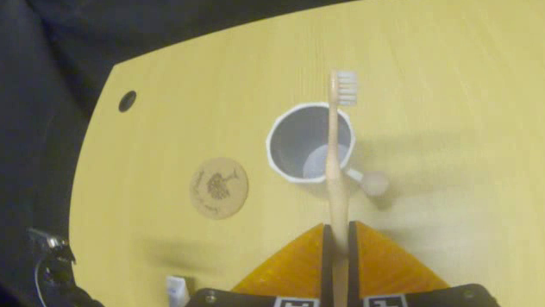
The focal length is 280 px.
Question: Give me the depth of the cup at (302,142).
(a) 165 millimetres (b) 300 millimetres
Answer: b

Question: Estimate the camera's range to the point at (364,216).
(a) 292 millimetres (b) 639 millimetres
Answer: a

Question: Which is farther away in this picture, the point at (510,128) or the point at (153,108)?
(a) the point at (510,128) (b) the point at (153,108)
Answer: b

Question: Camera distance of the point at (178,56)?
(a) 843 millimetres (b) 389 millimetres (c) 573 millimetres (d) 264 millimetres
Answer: c

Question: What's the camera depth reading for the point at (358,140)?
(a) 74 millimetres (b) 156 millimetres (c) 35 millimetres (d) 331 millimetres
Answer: d

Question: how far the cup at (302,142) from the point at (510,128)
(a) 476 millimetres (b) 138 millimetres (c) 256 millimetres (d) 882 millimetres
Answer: c

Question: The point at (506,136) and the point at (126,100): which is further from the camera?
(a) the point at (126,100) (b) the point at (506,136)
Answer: a

